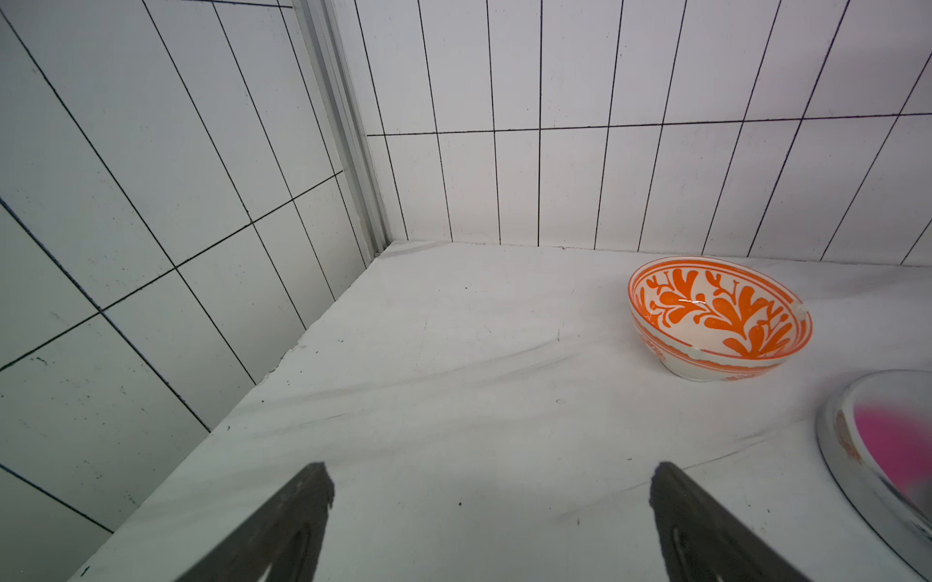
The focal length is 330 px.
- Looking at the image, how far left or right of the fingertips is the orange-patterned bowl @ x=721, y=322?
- 0.204 metres right
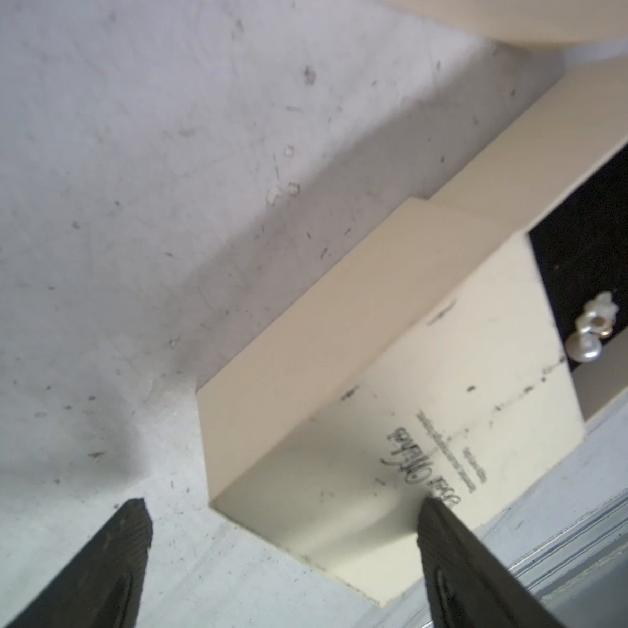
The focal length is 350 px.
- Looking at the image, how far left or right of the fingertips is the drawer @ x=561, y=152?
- 0.062 metres right
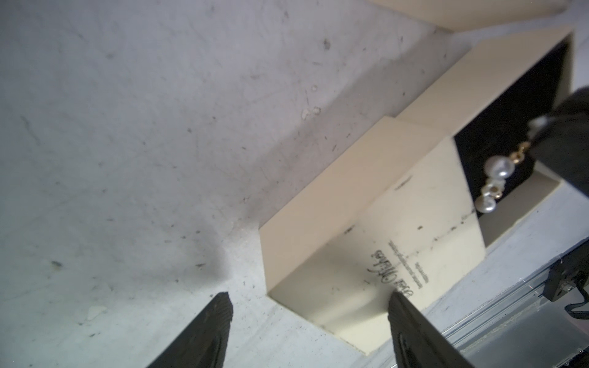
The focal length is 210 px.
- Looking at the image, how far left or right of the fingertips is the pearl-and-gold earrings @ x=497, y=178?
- 0.081 metres right
